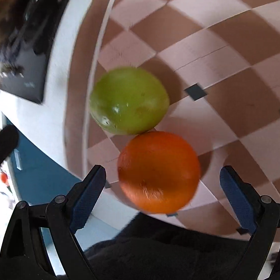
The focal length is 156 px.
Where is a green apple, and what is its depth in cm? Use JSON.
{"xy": [129, 100], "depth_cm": 9.7}
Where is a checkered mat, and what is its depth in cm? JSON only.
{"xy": [238, 74], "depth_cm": 11.0}
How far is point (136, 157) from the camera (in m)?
0.098
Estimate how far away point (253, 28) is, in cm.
9.9
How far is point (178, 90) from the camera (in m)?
0.131
